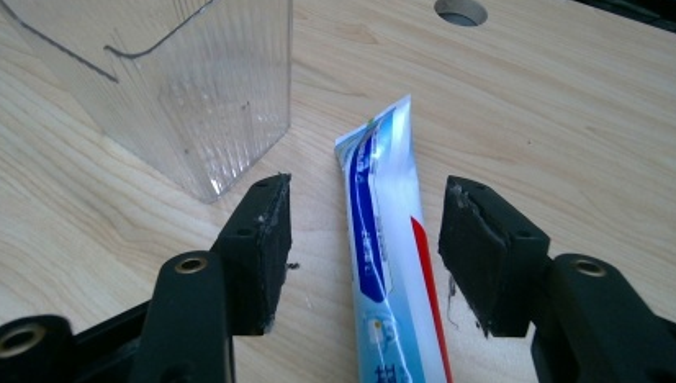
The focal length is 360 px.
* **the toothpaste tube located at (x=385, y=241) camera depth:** 6.4 inches
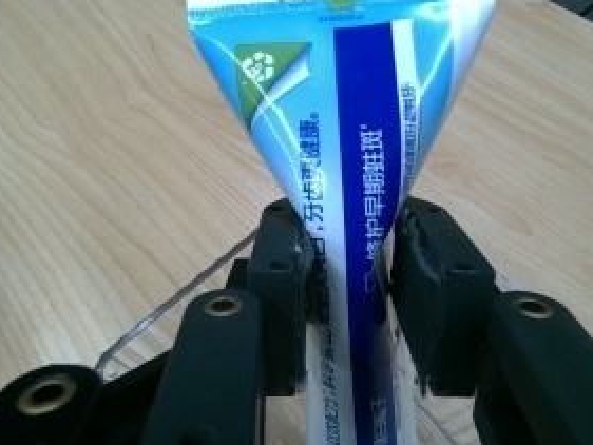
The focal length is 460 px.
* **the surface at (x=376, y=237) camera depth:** 3.3 inches
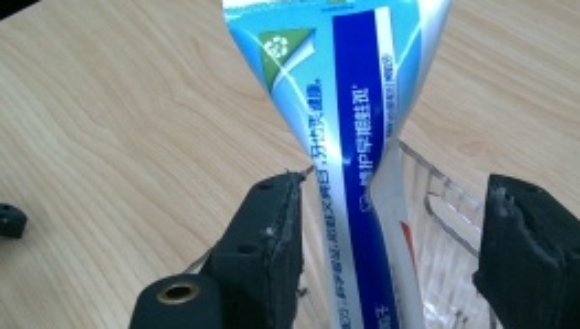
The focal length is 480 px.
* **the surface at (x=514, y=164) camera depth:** 10.7 inches
